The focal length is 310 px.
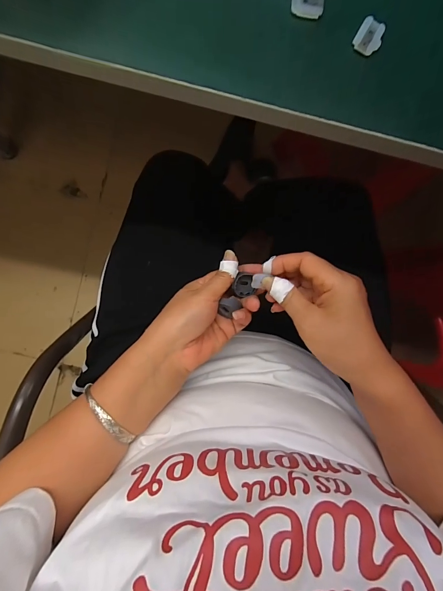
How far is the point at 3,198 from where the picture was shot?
87.3 cm

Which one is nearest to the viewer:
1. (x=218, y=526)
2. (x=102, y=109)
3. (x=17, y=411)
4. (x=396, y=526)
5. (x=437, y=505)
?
(x=218, y=526)

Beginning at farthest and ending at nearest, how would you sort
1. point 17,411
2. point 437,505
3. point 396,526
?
point 17,411 > point 437,505 > point 396,526

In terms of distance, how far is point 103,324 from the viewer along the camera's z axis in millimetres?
451

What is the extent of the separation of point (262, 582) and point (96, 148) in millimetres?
1026

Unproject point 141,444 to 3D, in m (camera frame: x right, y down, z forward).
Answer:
(-0.075, 0.139, 0.287)

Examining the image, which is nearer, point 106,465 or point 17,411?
point 106,465

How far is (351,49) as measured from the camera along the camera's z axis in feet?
0.696

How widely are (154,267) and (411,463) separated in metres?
0.464

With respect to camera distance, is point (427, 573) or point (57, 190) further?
point (57, 190)

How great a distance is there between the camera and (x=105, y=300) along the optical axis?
1.516 ft

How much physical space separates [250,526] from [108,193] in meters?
0.970

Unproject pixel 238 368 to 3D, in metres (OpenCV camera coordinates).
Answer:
(0.019, 0.079, 0.335)

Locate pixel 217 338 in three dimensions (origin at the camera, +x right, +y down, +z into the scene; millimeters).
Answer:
(-4, 44, 314)

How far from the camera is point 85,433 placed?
0.873ft

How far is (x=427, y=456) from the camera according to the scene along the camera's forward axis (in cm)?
26.5

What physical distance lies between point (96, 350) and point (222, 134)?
709mm

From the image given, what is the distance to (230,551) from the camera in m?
0.164

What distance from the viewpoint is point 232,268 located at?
31.3 centimetres

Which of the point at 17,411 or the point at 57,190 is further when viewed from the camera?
the point at 57,190

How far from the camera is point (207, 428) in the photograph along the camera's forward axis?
0.283m

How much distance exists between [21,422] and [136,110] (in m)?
0.862

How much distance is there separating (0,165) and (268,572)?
1.064 metres
